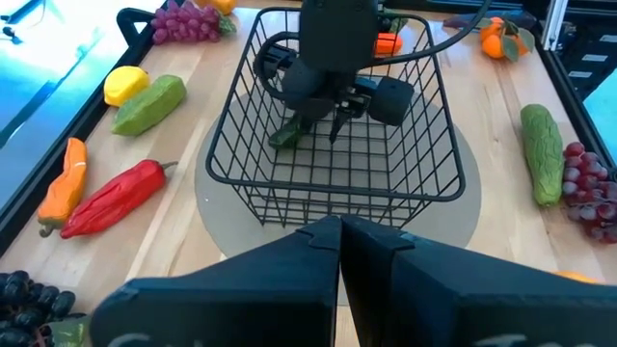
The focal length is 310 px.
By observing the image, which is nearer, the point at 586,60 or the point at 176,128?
the point at 176,128

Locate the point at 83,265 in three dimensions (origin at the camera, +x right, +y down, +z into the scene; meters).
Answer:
(-0.251, 0.098, 0.340)

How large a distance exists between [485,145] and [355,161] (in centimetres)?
19.4

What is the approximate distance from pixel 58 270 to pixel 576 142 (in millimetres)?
693

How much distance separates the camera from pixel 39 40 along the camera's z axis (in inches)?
79.22

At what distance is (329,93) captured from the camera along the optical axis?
295 mm

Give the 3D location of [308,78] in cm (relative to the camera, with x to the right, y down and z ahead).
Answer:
(-0.2, -9.3, 29.5)

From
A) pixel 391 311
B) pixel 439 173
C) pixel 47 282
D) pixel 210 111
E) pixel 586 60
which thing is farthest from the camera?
pixel 586 60

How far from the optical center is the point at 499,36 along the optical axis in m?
0.554

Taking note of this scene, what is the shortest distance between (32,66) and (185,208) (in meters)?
2.235

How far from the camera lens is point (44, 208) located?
0.349 m

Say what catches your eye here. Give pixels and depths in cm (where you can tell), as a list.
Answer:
- green vegetable (287,137): 42.0 cm
- black wire basket (232,178)

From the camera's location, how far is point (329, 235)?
0.241ft

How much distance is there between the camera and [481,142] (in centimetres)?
45.1

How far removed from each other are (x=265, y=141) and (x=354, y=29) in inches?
9.58

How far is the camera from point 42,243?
0.354m

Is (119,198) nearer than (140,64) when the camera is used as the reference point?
Yes

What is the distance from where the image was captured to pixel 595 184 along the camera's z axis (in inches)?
14.34
